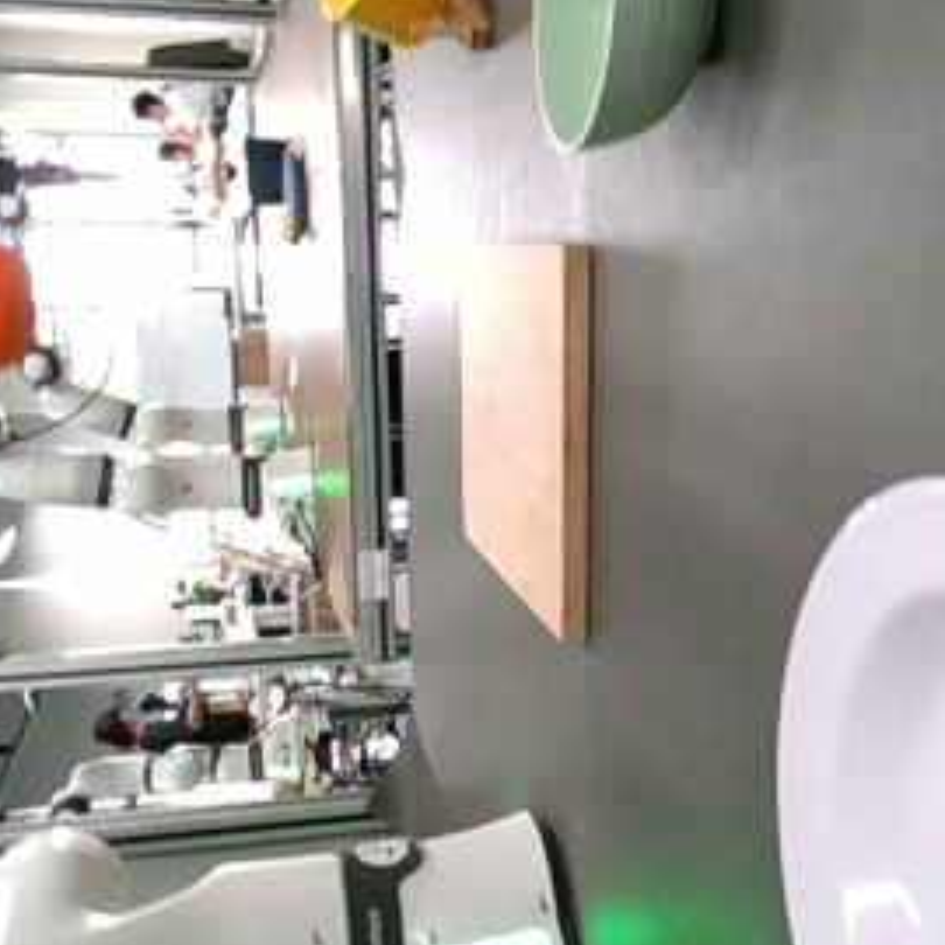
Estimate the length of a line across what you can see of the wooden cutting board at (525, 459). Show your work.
Real size ≈ 23.3 cm
Endpoints: (525, 243), (525, 600)
Size in the image = 600 - 243 = 357 px
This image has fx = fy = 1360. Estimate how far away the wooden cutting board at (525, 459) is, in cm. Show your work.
Distance = focal length · real size / size in the image = 1360 · 23.3 / 357 = 88.8 cm
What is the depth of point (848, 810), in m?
0.443
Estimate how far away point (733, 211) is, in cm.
56.7
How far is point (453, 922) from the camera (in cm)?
90.3
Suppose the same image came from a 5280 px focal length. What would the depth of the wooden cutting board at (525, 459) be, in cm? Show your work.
Distance = focal length · real size / size in the image = 5280 · 23.3 / 357 = 344.6 cm
